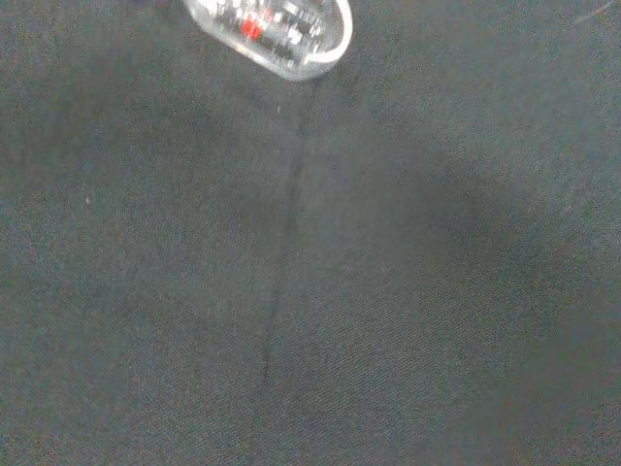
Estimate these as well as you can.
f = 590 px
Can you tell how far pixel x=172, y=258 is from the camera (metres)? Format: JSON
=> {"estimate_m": 0.18}
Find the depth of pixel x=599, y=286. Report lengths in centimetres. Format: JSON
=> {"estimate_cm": 23}
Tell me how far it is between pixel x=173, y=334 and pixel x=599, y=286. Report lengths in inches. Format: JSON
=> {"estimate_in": 6}
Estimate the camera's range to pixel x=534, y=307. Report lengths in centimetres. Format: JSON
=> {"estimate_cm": 21}
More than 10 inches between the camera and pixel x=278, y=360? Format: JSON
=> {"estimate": false}
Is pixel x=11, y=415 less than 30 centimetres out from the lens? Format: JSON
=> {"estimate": true}
